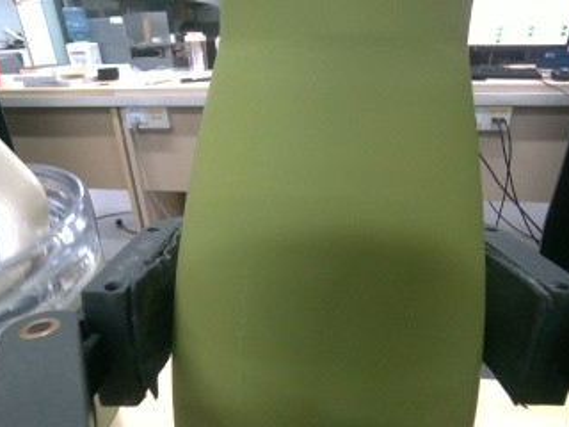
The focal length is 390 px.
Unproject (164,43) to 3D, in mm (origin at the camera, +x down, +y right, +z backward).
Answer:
(-1717, -1212, -3883)

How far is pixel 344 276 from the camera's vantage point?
0.061 meters

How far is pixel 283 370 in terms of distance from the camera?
63 millimetres

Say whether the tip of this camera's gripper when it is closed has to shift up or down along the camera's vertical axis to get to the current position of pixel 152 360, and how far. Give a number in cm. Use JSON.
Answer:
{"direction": "down", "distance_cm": 2.2}

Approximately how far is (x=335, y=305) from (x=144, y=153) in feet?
5.116

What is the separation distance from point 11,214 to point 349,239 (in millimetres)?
83

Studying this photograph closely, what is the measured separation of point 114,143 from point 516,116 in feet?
4.682

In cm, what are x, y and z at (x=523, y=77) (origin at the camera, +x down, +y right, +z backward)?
(-46.4, 81.6, -131.4)

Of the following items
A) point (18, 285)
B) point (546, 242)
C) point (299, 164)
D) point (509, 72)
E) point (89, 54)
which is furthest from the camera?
point (89, 54)

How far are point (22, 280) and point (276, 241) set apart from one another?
0.063m

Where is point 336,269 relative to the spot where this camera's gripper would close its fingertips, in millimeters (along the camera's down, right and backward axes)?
(2, 0, 51)

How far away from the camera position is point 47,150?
60.96 inches

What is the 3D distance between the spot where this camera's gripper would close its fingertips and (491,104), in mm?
1360

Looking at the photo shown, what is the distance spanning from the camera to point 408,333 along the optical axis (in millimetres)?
63

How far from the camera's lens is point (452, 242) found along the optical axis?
6.3 centimetres

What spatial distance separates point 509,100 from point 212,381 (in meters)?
1.426

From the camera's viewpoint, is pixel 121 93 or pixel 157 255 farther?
pixel 121 93

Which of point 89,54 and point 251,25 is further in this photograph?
point 89,54

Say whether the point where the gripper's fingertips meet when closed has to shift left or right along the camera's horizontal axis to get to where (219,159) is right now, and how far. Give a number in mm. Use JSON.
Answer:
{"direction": "left", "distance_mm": 19}

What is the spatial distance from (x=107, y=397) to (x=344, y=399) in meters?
0.044

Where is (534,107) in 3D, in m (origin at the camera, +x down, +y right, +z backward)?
(-0.342, 0.806, -1.244)

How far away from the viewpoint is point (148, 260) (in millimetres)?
78

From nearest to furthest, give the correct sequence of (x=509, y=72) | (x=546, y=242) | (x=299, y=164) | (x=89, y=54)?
(x=299, y=164), (x=546, y=242), (x=509, y=72), (x=89, y=54)

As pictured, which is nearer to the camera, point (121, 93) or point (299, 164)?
point (299, 164)

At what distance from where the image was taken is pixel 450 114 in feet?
0.211

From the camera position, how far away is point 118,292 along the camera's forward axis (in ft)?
0.217

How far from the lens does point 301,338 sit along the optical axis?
2.46 inches
